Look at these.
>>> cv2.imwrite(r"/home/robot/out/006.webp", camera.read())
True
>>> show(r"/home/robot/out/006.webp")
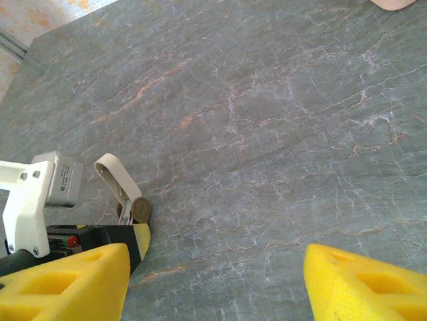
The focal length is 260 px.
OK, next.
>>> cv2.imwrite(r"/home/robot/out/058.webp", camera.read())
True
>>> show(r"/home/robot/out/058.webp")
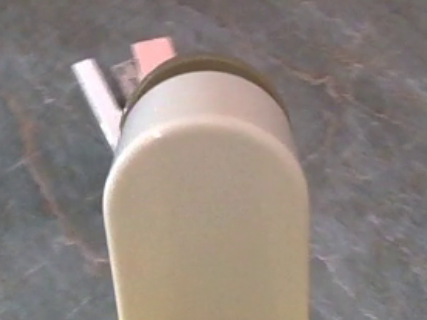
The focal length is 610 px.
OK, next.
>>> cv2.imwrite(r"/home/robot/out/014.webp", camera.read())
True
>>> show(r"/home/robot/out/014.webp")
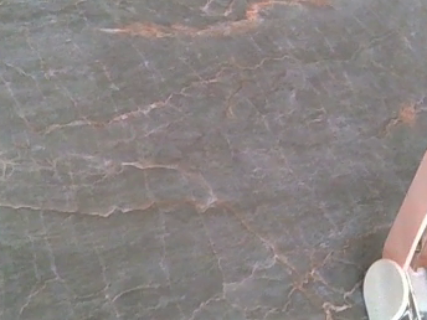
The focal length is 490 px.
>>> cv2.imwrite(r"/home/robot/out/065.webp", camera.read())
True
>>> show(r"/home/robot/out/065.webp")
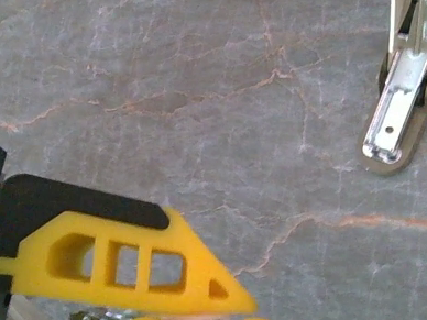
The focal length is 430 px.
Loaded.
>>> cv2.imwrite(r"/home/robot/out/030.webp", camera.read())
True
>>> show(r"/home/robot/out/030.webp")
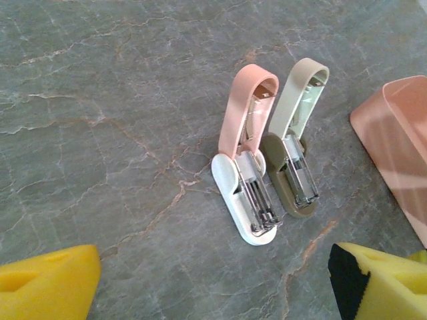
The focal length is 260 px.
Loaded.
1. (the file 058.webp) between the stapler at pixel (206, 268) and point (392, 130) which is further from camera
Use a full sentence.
Of the two, the stapler at pixel (206, 268) and point (392, 130), the farther is point (392, 130).
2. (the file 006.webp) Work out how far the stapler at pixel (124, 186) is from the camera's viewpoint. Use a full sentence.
From where the picture was taken, the stapler at pixel (124, 186) is about 26.5 centimetres away.
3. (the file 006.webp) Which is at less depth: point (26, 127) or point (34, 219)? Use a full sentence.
Of point (26, 127) and point (34, 219), the shallower in depth is point (34, 219).
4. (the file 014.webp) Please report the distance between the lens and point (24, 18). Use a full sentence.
Point (24, 18) appears at a camera distance of 22.9 centimetres.
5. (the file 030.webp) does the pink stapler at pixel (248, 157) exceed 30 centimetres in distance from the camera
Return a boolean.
false
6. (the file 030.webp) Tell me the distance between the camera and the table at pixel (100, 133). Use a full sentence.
The camera depth at the table at pixel (100, 133) is 16.0 centimetres.
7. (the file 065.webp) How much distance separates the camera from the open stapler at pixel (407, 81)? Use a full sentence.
The image puts the open stapler at pixel (407, 81) at a depth of 21.3 centimetres.
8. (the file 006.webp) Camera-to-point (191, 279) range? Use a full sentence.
Relative to the camera, point (191, 279) sits at a depth of 24.4 centimetres.
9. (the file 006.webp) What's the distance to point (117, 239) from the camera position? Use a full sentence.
The depth of point (117, 239) is 22.2 centimetres.
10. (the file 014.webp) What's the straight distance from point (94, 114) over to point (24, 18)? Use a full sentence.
The 3D distance between point (94, 114) and point (24, 18) comes to 6.1 centimetres.
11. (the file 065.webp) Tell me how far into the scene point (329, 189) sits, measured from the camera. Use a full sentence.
Measured from the camera, point (329, 189) is 24.3 centimetres away.
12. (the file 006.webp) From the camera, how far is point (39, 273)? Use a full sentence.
The image puts point (39, 273) at a depth of 6.9 centimetres.
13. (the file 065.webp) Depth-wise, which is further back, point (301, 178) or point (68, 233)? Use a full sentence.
Of point (301, 178) and point (68, 233), the one with the larger depth is point (301, 178).
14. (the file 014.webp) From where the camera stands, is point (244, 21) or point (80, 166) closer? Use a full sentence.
For point (244, 21) versus point (80, 166), closer to the camera is point (80, 166).
